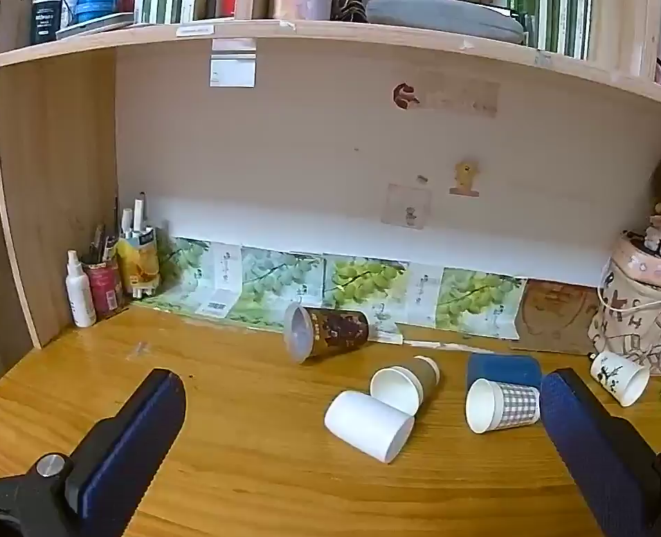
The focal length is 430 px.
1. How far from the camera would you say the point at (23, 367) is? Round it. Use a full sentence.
The z-distance from the camera to the point at (23, 367) is 53 cm.
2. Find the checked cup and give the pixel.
(503, 404)
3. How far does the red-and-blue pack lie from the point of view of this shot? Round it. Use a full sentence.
I can't see the red-and-blue pack here.
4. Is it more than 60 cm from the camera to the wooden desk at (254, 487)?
no
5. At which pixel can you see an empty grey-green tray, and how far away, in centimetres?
This image doesn't seem to have an empty grey-green tray in it.
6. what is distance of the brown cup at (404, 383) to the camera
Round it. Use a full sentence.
The brown cup at (404, 383) appears at a camera distance of 51 cm.
